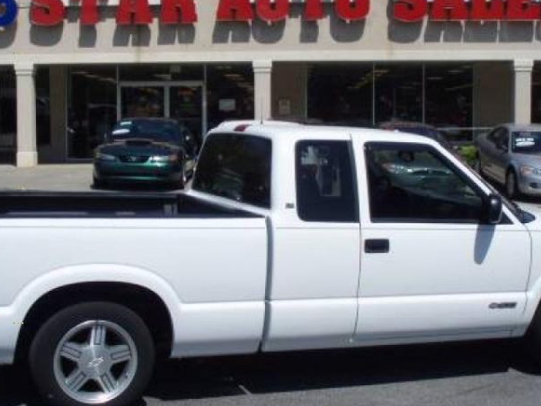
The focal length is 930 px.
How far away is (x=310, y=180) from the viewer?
231 inches

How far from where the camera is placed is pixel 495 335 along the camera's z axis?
6.33m

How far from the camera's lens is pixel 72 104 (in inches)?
1058

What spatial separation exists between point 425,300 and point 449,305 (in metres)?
0.19

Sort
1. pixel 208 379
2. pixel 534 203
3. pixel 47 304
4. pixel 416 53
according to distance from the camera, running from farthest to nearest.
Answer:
1. pixel 416 53
2. pixel 534 203
3. pixel 208 379
4. pixel 47 304

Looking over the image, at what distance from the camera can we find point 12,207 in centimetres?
675

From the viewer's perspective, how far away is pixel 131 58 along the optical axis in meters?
24.5

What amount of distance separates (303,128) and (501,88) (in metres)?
21.7

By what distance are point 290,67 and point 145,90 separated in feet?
13.9

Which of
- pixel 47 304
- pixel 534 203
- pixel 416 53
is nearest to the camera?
pixel 47 304

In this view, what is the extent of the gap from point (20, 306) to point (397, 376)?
9.04ft

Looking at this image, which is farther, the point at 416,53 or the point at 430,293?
the point at 416,53

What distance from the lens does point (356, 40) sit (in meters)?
24.3

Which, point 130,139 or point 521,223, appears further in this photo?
point 130,139

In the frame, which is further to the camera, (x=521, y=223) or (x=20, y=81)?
(x=20, y=81)

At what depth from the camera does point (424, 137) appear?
6.37 meters

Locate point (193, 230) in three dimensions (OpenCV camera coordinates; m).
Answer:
(-0.46, 0.16, 5.49)

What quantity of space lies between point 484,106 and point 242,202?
21683 mm

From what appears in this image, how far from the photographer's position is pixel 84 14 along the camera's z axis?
2425 centimetres

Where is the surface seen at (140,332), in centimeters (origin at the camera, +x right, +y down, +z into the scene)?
(-77, 77, 552)

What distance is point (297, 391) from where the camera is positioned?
621 centimetres

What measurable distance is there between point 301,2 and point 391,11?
2363 millimetres

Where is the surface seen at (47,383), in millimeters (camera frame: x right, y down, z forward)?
(-1299, 1045, 5387)
